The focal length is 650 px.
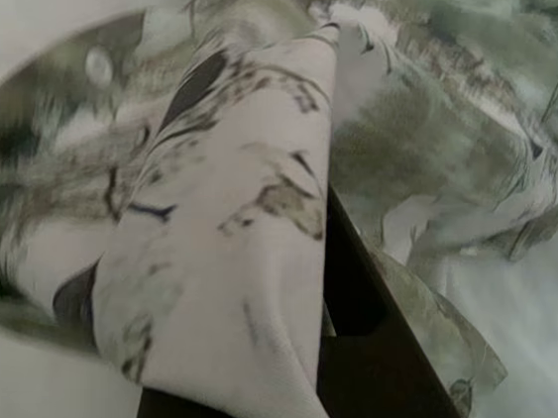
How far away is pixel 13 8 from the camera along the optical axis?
0.344 meters

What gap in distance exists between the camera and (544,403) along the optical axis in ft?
1.042

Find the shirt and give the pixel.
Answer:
(33, 203)

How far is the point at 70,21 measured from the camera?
350 mm

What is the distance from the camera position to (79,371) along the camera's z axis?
0.910 feet

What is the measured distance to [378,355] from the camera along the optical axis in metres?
0.085

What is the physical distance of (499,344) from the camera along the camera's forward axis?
12.89 inches

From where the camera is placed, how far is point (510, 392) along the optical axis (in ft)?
1.040
